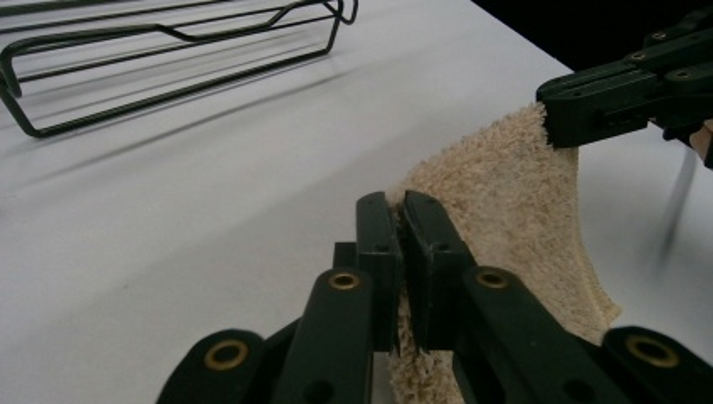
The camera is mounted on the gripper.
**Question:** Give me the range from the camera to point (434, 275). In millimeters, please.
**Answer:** 64 millimeters

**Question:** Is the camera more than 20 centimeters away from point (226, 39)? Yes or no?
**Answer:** yes

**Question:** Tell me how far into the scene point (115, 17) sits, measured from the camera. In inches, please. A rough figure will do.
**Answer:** 10 inches

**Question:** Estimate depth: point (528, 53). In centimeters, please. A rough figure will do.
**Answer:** 39 centimeters

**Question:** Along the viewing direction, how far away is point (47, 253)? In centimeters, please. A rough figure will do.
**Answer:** 15 centimeters

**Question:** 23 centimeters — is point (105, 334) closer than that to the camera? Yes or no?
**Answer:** yes

